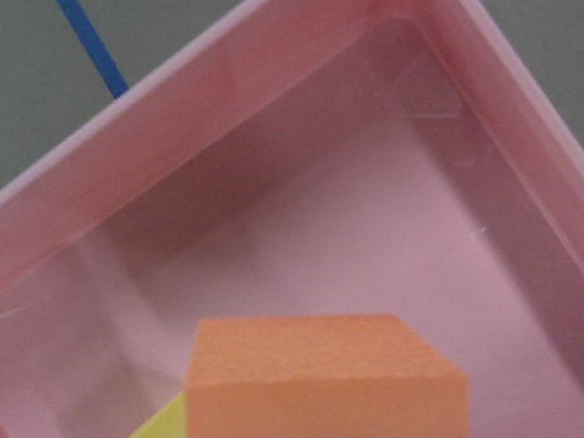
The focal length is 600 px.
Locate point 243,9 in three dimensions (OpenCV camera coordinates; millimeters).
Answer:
(-14, -62, 173)

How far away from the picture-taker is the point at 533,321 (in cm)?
26.2

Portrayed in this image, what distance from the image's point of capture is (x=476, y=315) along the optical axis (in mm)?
267

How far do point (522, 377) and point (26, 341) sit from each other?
0.248 meters

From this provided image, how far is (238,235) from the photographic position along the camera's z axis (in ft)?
0.937

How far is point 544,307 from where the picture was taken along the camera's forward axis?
0.853ft

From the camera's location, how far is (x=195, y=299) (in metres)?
0.295

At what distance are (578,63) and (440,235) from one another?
0.296 feet

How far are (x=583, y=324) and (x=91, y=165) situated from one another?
0.209 metres

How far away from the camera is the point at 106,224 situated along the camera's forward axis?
0.301 m

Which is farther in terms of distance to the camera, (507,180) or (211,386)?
(507,180)

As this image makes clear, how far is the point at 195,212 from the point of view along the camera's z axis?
0.289 metres

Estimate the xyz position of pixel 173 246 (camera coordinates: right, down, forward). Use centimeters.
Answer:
(-5.8, 1.3, 29.4)

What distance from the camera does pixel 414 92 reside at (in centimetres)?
25.8

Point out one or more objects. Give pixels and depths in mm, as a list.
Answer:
- block [327,404]: 100 mm
- bin floor [288,157]: 275 mm

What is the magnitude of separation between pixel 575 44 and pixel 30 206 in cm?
22.4

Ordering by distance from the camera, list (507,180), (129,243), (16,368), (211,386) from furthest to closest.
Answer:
(16,368)
(129,243)
(507,180)
(211,386)

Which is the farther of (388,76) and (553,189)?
(388,76)
